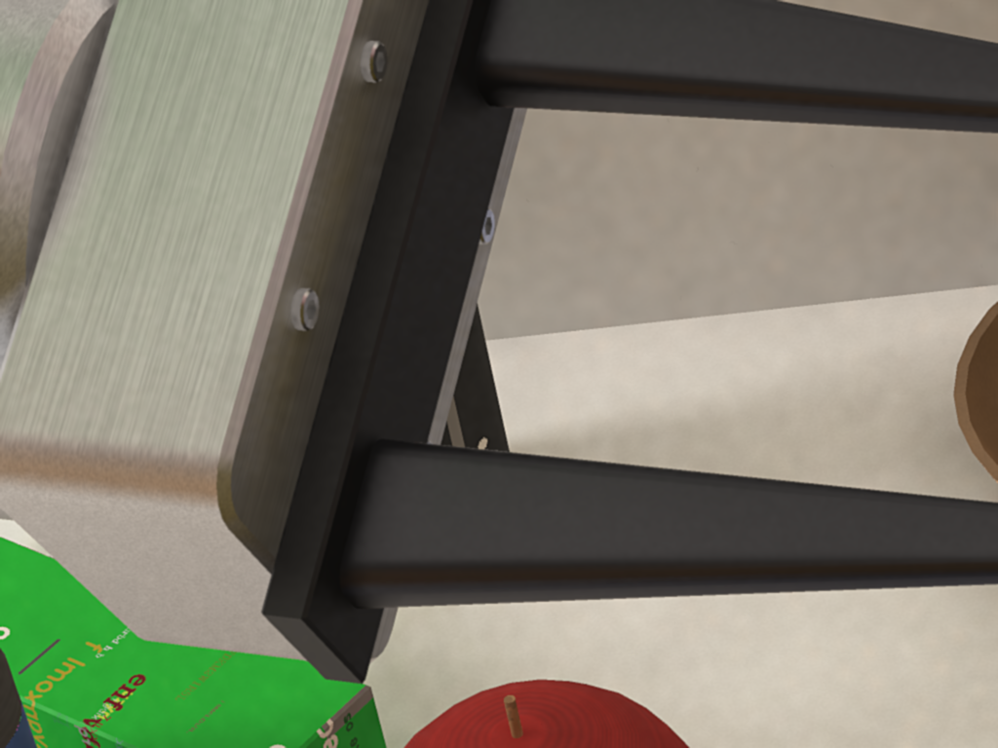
Measured in 3D, the distance from the spot at pixel <711, 287> to the spot at pixel <834, 605> is 14 cm.
From where the picture was taken, the spot at pixel <499, 258> is about 100 cm away.
distance from the spot at pixel <537, 122> to the spot at pixel <468, 252> is roughly 52 cm
Seen from the camera, the spot at pixel <632, 317> lies at a depth of 101 cm.
Seen from the camera, of the spot at pixel <537, 122> and the spot at pixel <468, 252> the further one is the spot at pixel <537, 122>.
The spot at pixel <834, 605> has a depth from the camera of 90 cm.
